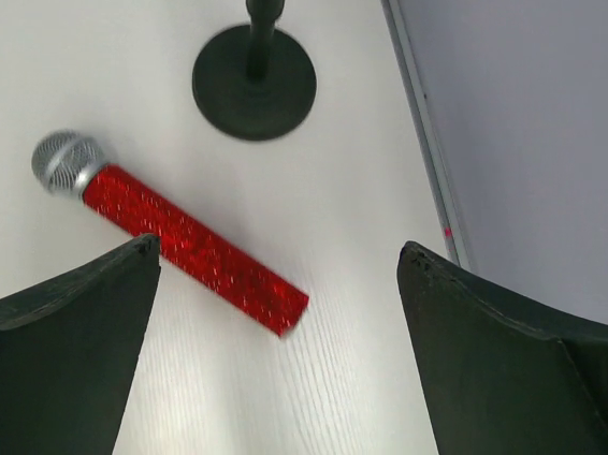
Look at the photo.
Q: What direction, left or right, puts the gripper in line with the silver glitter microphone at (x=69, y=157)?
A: Left.
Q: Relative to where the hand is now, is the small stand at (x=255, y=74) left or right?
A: Left.
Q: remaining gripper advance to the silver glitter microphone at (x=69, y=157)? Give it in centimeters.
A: Around 12.9 cm.
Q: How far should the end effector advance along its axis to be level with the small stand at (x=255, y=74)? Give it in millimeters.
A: Around 225 mm.
